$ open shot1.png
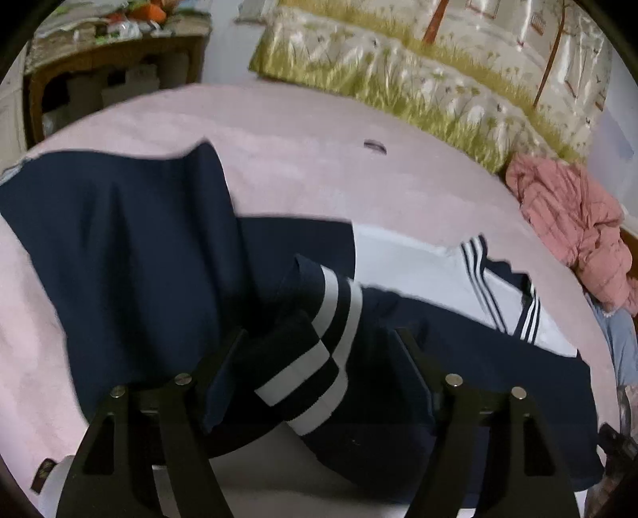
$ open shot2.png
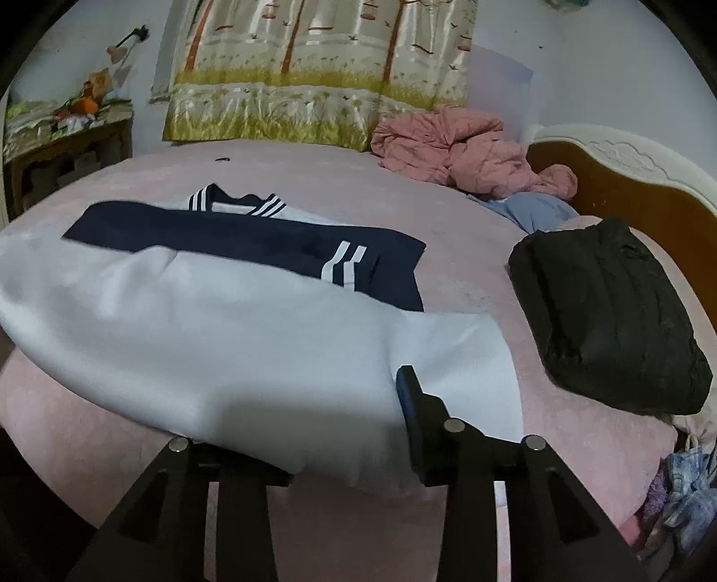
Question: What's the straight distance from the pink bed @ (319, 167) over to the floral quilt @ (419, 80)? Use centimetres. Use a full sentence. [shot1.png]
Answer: The actual distance between the pink bed @ (319, 167) and the floral quilt @ (419, 80) is close to 82.2 cm.

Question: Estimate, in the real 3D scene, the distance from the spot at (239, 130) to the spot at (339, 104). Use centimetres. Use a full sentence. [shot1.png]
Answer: As the crow flies, the spot at (239, 130) to the spot at (339, 104) is 49.7 cm.

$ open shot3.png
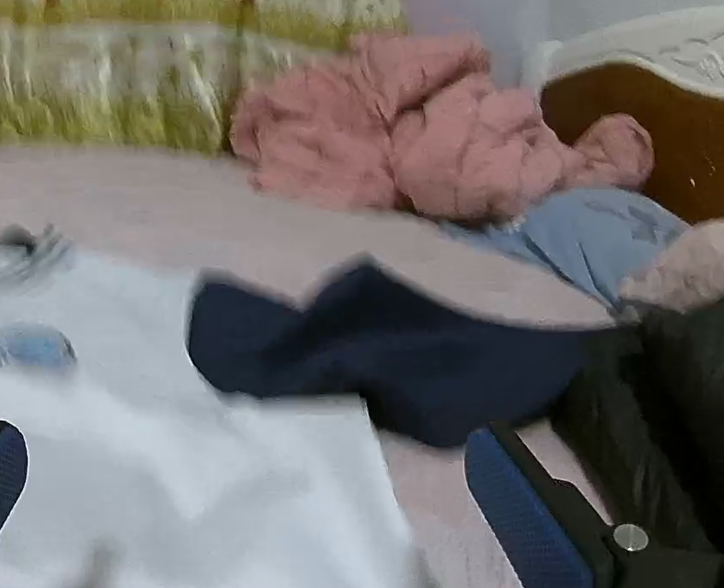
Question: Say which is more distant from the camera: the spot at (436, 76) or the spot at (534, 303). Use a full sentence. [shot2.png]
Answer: Between the spot at (436, 76) and the spot at (534, 303), the one lying at greater depth is the spot at (436, 76).

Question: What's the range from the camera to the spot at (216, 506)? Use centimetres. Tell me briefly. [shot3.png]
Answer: The camera depth at the spot at (216, 506) is 20.7 cm.

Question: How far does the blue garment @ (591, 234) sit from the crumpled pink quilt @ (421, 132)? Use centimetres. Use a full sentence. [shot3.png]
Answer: The 3D distance between the crumpled pink quilt @ (421, 132) and the blue garment @ (591, 234) comes to 37.3 cm.

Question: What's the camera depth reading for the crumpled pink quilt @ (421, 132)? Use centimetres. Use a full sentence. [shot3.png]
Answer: The picture puts the crumpled pink quilt @ (421, 132) at a depth of 92.6 cm.

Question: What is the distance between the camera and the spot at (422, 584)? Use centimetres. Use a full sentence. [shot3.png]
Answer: The range from the camera to the spot at (422, 584) is 20.0 cm.

